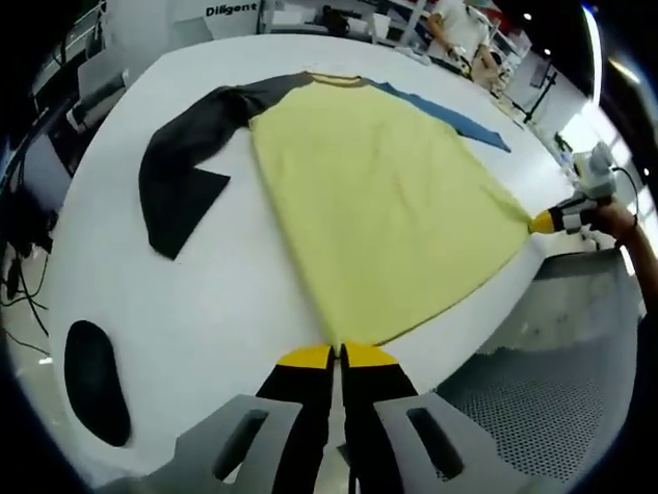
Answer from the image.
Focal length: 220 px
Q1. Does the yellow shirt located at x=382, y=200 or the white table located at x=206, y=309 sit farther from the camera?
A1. the yellow shirt

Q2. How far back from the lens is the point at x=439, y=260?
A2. 18.4 cm

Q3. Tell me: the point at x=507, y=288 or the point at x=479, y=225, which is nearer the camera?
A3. the point at x=507, y=288

